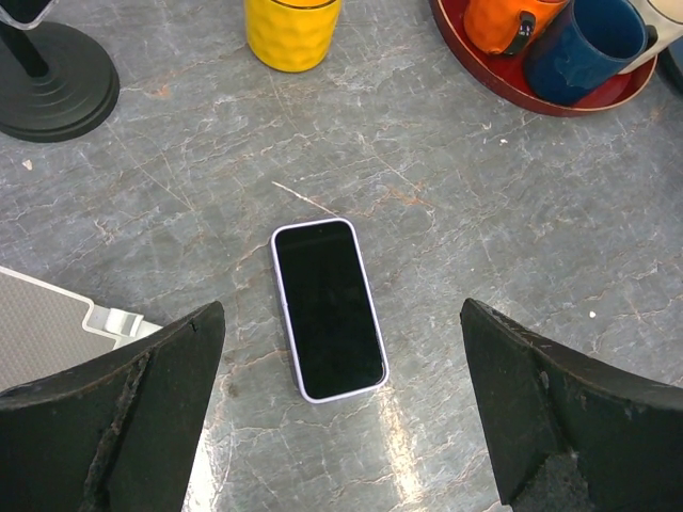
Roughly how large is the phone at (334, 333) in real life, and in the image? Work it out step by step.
True size ≈ 15.0 cm
Edge pixels: (311, 221), (347, 396)
Size in the image = √((347 - 311)² + (396 - 221)²) = 179 px
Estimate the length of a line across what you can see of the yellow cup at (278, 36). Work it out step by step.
True size ≈ 7.9 cm
Edge pixels: (248, 36), (331, 36)
Size in the image = 331 - 248 = 83 px
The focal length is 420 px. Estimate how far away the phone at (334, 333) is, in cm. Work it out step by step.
Depth = focal length × true size / size in the image = 420 × 15.0 / 179 = 35.2 cm
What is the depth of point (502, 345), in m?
0.110
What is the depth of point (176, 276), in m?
0.344
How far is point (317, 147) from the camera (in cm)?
40.4
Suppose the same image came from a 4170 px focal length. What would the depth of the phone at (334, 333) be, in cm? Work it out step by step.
Depth = focal length × true size / size in the image = 4170 × 15.0 / 179 = 349.4 cm
